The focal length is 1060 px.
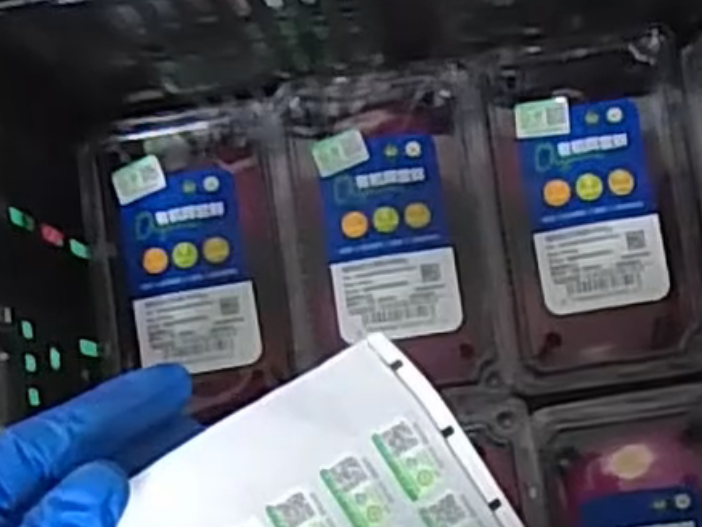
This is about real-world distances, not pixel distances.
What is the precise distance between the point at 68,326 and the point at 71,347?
0.034ft

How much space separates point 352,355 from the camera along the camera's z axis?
13.74 inches

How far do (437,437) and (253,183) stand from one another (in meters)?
0.235

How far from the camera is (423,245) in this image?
519mm

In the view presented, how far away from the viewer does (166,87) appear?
0.557 meters

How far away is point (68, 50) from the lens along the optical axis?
55.2 centimetres

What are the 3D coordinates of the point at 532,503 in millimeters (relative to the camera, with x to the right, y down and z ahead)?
(88, 116, 499)

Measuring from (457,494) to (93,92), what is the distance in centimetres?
33.8

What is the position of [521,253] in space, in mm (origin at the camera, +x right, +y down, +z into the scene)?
(84, -4, 517)

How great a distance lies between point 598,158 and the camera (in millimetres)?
512

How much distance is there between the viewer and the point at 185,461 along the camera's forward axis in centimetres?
32.4

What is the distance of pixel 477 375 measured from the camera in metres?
0.518

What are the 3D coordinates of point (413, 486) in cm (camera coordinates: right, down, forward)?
(2.0, 7.2, 33.3)

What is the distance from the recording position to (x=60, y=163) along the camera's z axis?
54.2 centimetres

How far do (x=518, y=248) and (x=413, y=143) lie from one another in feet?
0.239

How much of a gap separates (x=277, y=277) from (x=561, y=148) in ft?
0.509

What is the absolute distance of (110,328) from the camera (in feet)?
1.818

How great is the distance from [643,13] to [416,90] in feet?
0.399
